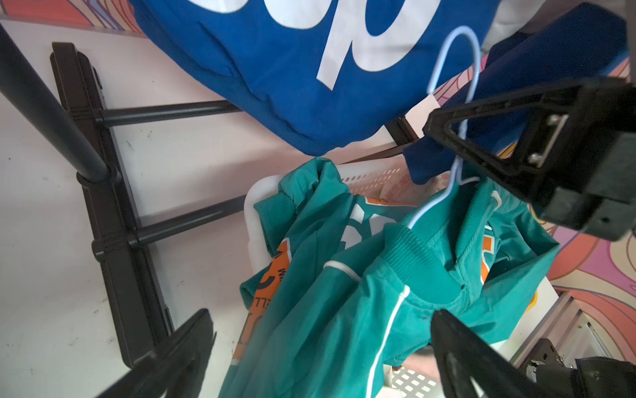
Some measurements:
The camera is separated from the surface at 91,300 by 0.23 metres.
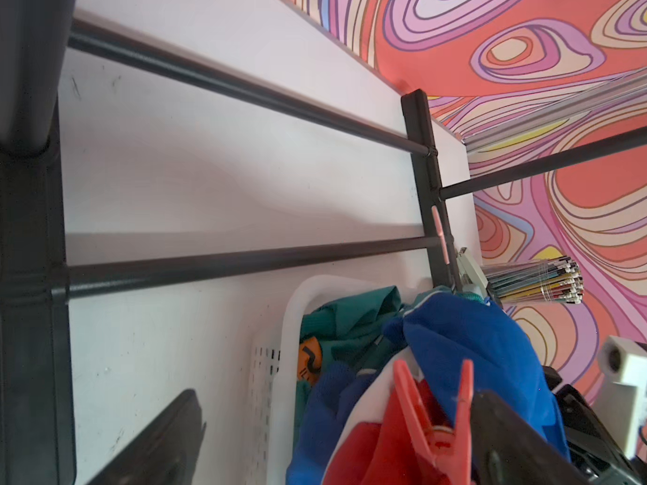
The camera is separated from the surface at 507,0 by 0.47 metres.
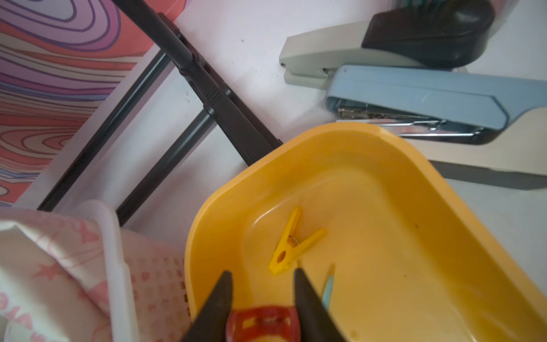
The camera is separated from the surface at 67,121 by 0.45 metres.
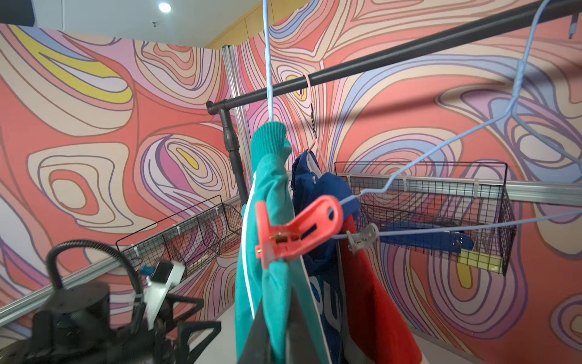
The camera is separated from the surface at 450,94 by 0.45 metres.
